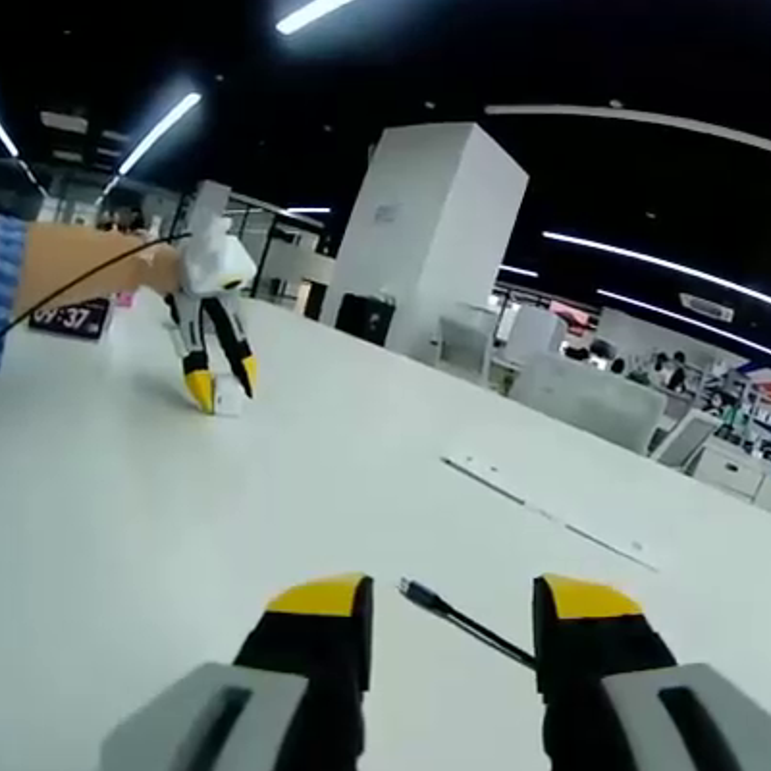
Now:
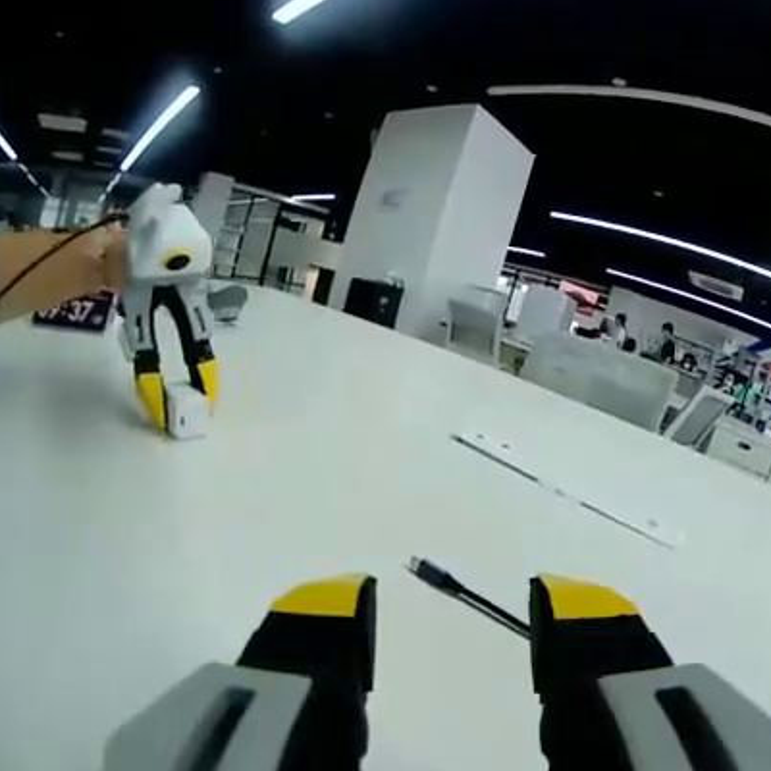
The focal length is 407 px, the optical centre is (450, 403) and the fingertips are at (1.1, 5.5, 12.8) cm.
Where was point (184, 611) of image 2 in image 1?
[177, 620]
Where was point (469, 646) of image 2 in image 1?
[456, 665]
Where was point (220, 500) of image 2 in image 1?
[213, 513]
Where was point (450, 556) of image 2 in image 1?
[437, 578]
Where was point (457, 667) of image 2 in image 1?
[446, 685]
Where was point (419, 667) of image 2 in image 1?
[409, 684]
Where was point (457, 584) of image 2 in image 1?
[445, 605]
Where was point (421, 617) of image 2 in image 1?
[411, 635]
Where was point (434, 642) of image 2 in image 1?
[424, 659]
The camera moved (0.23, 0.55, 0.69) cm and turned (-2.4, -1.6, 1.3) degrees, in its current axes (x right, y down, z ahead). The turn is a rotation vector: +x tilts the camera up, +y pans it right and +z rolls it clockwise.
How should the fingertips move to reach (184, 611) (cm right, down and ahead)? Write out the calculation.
In image 1: (177, 620)
Lens distortion: too large to triangulate
Depth ≈ 14.6 cm
Right of the camera ≈ -12.9 cm
Down from the camera ≈ 10.1 cm
From the fingertips = (right, down, depth) - fingertips = (-12.9, 10.1, 14.6) - (1.1, 5.5, 12.8) = (-14.0, 4.6, 1.8) cm
Is that point where the fingertips would close? no
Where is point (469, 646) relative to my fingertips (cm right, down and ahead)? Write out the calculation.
In image 1: (456, 665)
Lens distortion: too large to triangulate
Depth ≈ 18.9 cm
Right of the camera ≈ 1.0 cm
Down from the camera ≈ 13.0 cm
From the fingertips = (right, down, depth) - fingertips = (1.0, 13.0, 18.9) - (1.1, 5.5, 12.8) = (-0.1, 7.5, 6.1) cm
Is that point where the fingertips would close? no
